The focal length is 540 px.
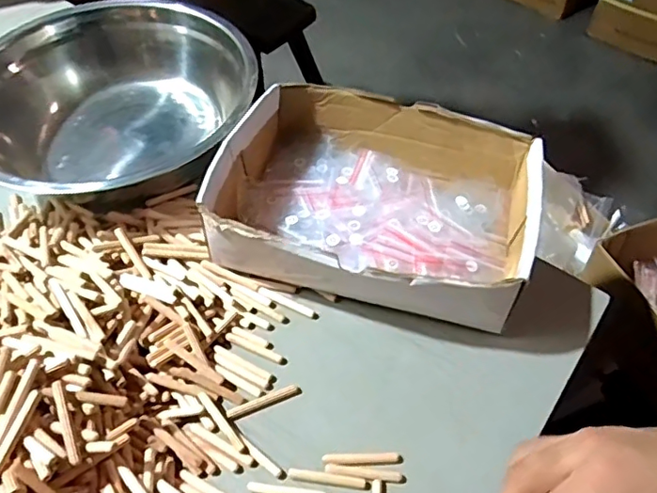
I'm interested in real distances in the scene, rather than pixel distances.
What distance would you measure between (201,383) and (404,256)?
178mm

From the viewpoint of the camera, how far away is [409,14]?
2.016 m

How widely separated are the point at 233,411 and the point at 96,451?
8.8cm

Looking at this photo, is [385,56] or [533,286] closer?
[533,286]

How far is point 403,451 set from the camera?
1.177 feet

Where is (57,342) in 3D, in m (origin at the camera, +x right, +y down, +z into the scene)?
(-0.173, 0.062, 0.361)

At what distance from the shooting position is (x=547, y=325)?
405mm

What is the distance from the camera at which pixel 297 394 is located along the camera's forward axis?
0.385 meters

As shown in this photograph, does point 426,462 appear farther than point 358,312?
No

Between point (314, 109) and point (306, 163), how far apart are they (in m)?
0.049

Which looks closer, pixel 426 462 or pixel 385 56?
pixel 426 462

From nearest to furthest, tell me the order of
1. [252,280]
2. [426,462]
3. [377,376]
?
1. [426,462]
2. [377,376]
3. [252,280]

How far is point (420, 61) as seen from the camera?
6.727 feet

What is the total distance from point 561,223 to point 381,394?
55.2cm

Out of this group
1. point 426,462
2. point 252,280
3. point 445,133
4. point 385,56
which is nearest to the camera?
point 426,462

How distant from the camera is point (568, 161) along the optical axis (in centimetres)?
169.6

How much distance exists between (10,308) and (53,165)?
0.184 meters

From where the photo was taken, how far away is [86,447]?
323 mm

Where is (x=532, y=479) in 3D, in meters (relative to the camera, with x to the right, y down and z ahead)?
(0.110, 0.125, 0.283)

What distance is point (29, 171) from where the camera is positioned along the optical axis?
49.9cm

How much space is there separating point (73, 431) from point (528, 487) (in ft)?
0.853

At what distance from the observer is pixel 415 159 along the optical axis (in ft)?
1.654

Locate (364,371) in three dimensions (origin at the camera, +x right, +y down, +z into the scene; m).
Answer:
(0.027, 0.091, 0.395)
